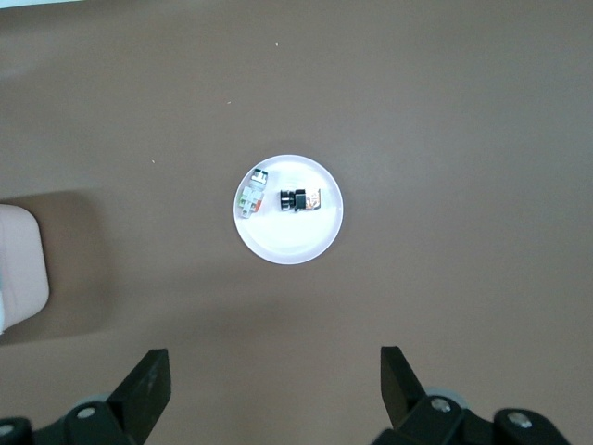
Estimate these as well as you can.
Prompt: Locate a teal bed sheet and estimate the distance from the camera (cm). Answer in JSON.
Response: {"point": null, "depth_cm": null}

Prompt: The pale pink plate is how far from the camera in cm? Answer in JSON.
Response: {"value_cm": 62}

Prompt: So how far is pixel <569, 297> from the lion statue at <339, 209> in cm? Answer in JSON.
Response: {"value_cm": null}

